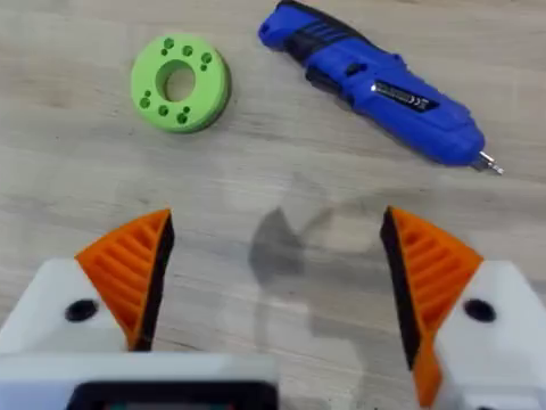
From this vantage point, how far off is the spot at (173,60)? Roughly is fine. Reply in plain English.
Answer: It's about 372 mm away.
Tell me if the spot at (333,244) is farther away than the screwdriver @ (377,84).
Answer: Yep
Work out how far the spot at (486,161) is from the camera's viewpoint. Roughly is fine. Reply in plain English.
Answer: It's about 344 mm away.
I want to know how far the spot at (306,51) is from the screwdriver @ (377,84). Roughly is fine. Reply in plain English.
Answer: They're about 66 mm apart.
